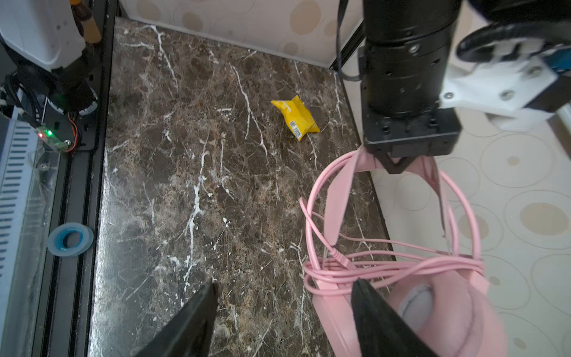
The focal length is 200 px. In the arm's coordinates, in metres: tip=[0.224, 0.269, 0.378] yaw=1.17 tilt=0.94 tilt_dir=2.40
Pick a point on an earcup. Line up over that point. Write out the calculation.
Earcup: at (461, 320)
Spot straight below the gripper: (206, 272)
Gap right in the image ≈ 0.143 m
Gap up in the image ≈ -0.024 m
Image right, in the arm's axes = (cos(yaw), sin(yaw)) = (cos(1.17), sin(1.17)) = (0.390, 0.921)
Image up, in the arm's axes = (-sin(yaw), cos(yaw)) = (-0.921, 0.390)
Move = gap right × image right + gap up × image up = 0.143 × (0.390, 0.921) + (-0.024) × (-0.921, 0.390) = (0.078, 0.122) m
New position = tip + move = (0.224, 0.269) + (0.078, 0.122) = (0.302, 0.391) m
Length of the move = √(0.078² + 0.122²) = 0.145 m
Lined up already (within 0.02 m)? 0.145 ≥ 0.02, so no
